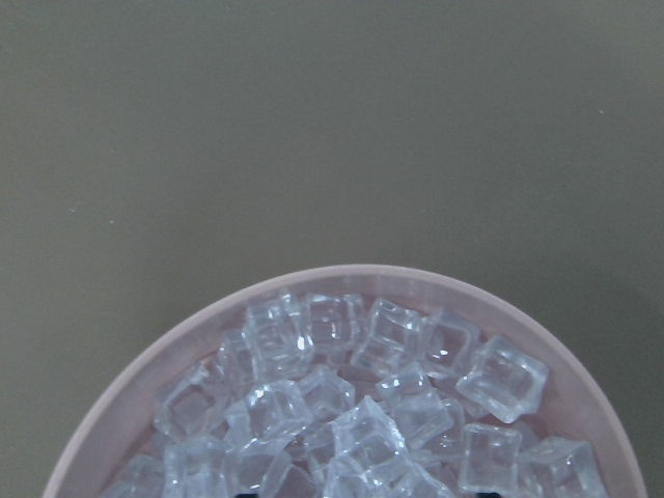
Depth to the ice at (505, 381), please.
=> ~18.5 centimeters
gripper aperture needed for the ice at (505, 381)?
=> ~2.8 centimeters
